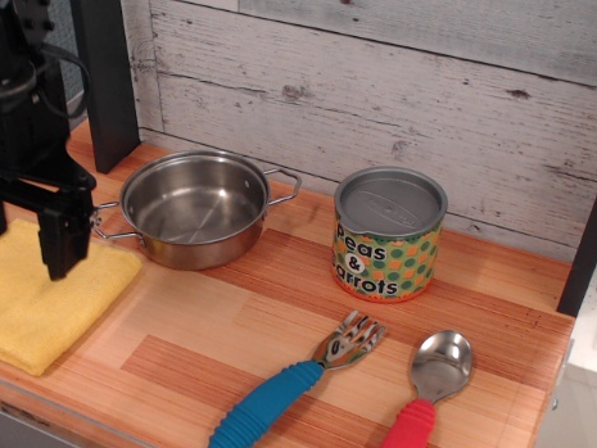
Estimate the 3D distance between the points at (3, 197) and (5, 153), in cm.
3.9
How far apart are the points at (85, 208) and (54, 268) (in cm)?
4.5
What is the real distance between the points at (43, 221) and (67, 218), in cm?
1.3
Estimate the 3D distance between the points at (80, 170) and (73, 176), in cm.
0.6
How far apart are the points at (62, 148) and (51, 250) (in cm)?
5.4
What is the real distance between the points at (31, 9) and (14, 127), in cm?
5.6
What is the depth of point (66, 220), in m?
0.402
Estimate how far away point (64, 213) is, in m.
0.399
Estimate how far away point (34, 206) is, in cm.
41.4
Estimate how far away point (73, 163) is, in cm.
40.2
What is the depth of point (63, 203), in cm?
40.0
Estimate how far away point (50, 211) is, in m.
0.397
